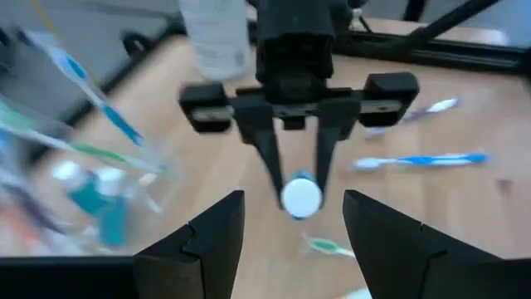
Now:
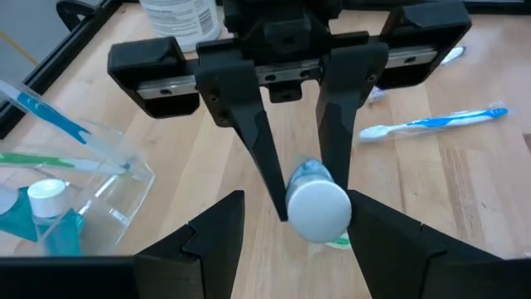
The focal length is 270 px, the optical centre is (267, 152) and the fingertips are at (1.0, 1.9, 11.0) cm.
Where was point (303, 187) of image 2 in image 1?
[291, 183]
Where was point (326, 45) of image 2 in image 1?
[322, 94]
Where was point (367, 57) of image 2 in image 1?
[345, 106]
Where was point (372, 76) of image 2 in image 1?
[351, 118]
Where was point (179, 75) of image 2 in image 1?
[220, 105]
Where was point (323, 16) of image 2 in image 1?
[320, 76]
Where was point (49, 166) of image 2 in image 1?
[109, 159]
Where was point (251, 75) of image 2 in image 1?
[270, 111]
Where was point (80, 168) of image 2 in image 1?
[133, 163]
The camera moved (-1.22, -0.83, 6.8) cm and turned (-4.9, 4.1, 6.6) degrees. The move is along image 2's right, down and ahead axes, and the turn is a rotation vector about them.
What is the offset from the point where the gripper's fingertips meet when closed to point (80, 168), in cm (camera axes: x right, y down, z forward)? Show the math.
Match in image 1: (133, 163)
Lens distortion: small
Without the rotation = (133, 163) rotated by (4.9, -4.1, -6.6) degrees = (109, 157)
Shift in x = 109 - 80 = 29 px
Pixels from centre = 109 - 267 = -158 px
Depth = (focal length · move right - pixels from centre · move ahead) / shift = (270 · (-1.22) - (-158) · 6.8) / 29 = (-329.4 - (-1074.4)) / 29 = 745 / 29 = 25.7 cm
Right of the camera ≈ -18.1 cm
Down from the camera ≈ 1.5 cm
Offset = (right, down, depth) - fingertips = (-18.1, 1.5, 25.7) - (1.0, 1.9, 11.0) = (-19.1, -0.4, 14.7) cm
Would closing now pinch that exact spot? no
